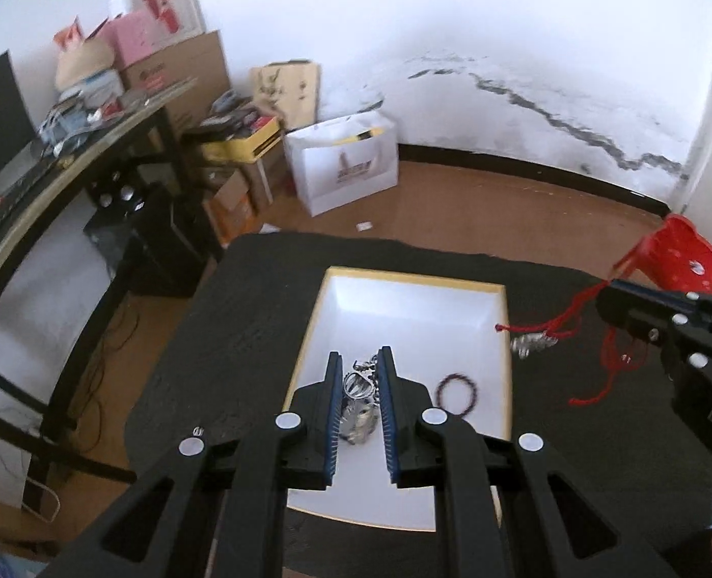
### If I drew a straight line from the surface at [466, 23] to the surface at [597, 413], how long would it be?
roughly 58.7 inches

### Which is farther from the spot the photo was taken from, the surface at [598, 166] or the surface at [310, 18]?
the surface at [598, 166]

### Along the viewing direction, how far away is the surface at [449, 120]?
roughly 53.5 inches

### Report the depth value at the surface at [597, 413].
roughly 14.0 inches

### Can you tell me which is farther away, the surface at [394, 189] or the surface at [462, 446]?
the surface at [394, 189]

### Distance between the surface at [598, 166] and the surface at [394, 189] please
roughly 47.1 inches

### How far off is the surface at [466, 23] from whoever took this picture?
roughly 36.9 inches

